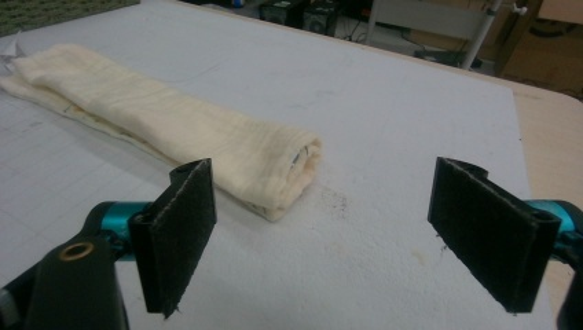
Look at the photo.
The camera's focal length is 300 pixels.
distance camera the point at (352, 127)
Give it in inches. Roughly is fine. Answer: It's roughly 11 in from the lens.
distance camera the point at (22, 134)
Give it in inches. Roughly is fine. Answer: It's roughly 9 in from the lens.
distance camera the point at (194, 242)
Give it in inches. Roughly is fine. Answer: It's roughly 3 in from the lens.
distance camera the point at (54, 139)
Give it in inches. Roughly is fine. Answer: It's roughly 9 in from the lens.
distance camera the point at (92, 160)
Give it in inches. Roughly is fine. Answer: It's roughly 9 in from the lens.
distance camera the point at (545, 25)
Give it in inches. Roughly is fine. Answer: It's roughly 65 in from the lens.
